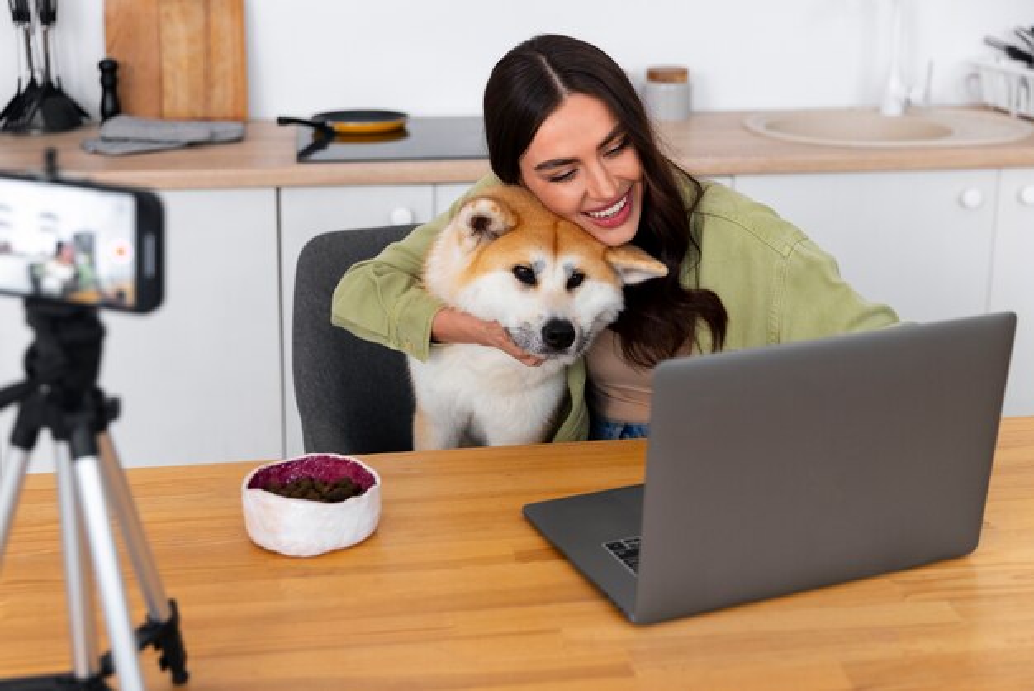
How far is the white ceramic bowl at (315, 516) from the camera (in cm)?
124.6
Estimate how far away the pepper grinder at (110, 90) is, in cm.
283.4
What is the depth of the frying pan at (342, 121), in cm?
282.2
